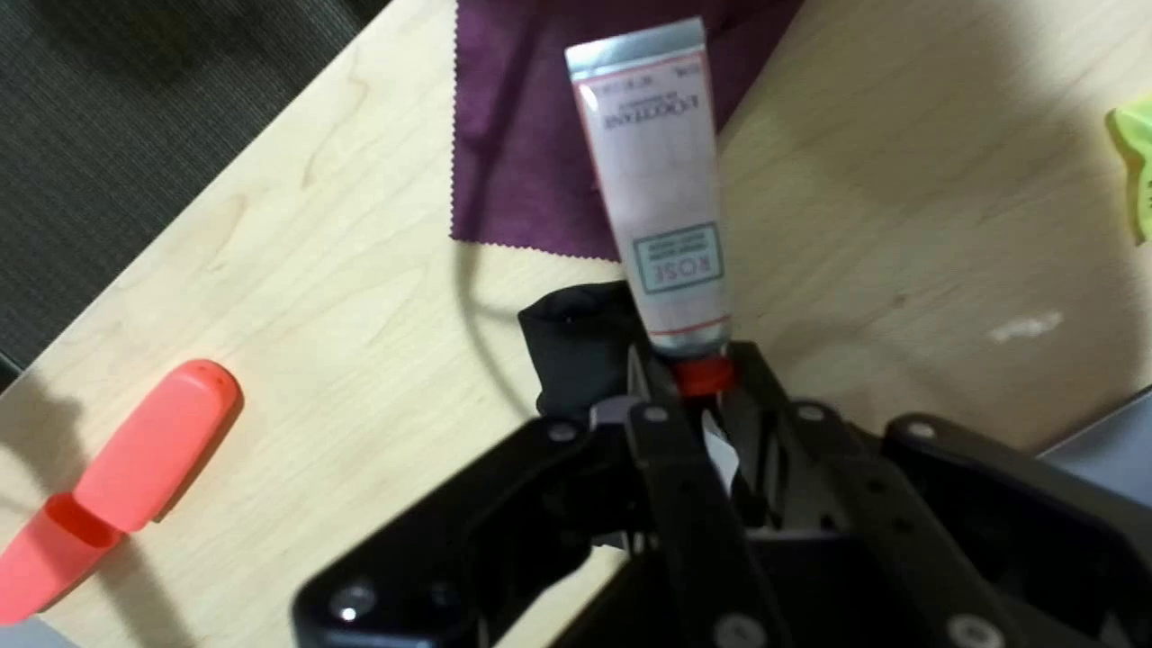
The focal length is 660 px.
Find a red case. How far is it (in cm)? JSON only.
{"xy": [157, 445], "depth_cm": 32.5}
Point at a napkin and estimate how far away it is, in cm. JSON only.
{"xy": [540, 171], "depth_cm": 29.1}
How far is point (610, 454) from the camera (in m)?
0.123
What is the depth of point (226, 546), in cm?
37.9
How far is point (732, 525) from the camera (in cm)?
9.0
